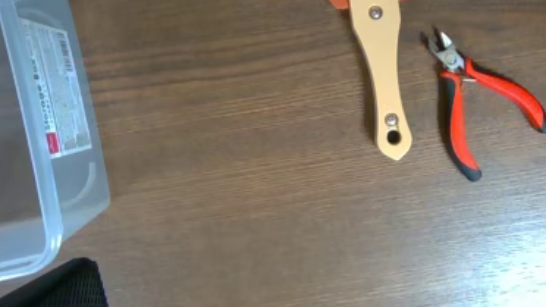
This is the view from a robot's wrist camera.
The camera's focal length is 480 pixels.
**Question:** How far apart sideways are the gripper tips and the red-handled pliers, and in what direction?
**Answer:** 3.8 inches to the right

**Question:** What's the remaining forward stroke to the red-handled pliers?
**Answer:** about 10.0 inches

